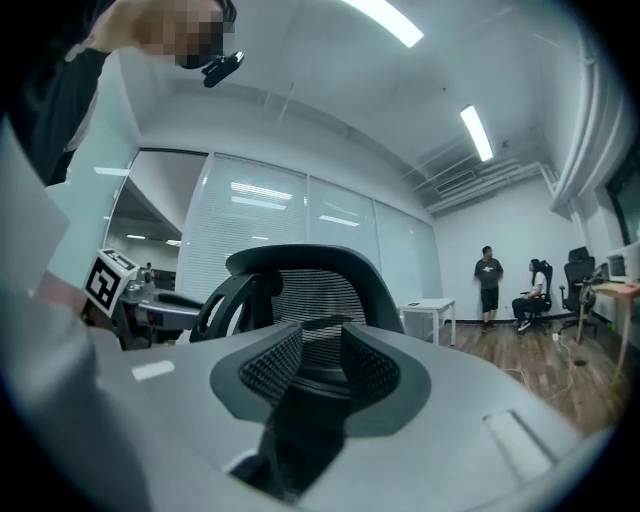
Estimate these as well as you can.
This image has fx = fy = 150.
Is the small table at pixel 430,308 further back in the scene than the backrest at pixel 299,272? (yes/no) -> yes
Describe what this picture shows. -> A fisheye view of an office-like room with a black mesh chair behind the gripper, glass partitions, a white table, and people in the background and at the upper left.
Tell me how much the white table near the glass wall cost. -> Can't tell from the photo.
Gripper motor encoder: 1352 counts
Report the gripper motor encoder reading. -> The gripper motor encoder reads 1352 counts.
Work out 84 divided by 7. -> It's 12.
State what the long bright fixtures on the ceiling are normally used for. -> They are used to light up the room.
